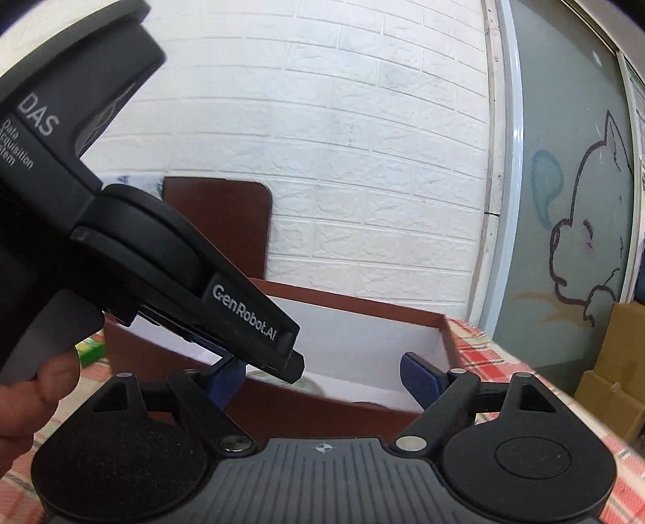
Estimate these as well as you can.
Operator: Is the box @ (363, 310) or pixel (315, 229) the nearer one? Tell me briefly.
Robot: Should be the box @ (363, 310).
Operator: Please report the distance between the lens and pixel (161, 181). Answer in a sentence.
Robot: It's roughly 46.0 cm from the lens.
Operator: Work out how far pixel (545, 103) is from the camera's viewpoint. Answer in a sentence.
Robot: I'd estimate 54.9 cm.
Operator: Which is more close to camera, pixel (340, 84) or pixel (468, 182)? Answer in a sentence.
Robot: Pretty sure it's pixel (340, 84).
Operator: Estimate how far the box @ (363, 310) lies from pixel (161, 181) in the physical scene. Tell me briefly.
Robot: Looks like 42.6 cm.
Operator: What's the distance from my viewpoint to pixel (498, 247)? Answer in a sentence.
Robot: Pixel (498, 247) sits about 60.7 cm away.
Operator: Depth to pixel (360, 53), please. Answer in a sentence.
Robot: The depth is 47.7 cm.
